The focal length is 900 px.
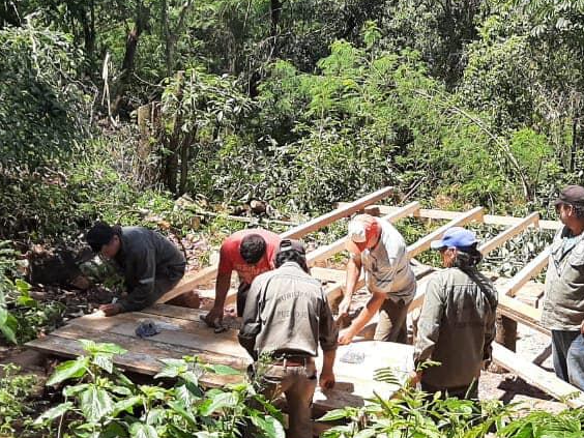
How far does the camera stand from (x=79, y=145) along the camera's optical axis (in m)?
9.65

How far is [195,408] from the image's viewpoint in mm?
3493

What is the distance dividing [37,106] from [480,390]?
16.6 ft

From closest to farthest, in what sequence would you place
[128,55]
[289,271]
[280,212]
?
[289,271]
[280,212]
[128,55]

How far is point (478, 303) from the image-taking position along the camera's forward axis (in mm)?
5134

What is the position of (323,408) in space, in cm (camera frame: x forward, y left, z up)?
(559, -20, -113)

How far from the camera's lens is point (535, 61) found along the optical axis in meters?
13.6

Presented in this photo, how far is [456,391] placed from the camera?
5.45 m

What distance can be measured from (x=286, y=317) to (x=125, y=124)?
8.72 meters

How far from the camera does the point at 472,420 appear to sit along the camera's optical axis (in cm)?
362

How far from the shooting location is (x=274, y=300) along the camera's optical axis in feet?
16.3

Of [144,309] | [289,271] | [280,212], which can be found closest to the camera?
[289,271]

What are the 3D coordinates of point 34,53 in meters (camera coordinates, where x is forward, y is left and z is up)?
(9.14, 2.52, 1.65)

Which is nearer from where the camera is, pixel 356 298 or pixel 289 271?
pixel 289 271

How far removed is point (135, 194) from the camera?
11.0m

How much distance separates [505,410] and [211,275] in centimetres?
498

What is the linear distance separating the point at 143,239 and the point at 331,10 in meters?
14.1

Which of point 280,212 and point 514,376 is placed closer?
point 514,376

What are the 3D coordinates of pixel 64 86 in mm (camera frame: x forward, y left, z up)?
(9491, 2307, 1372)

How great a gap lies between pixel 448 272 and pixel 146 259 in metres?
2.60

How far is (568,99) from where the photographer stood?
44.1ft

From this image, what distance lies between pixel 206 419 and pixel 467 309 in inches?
81.0

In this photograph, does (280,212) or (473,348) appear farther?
(280,212)
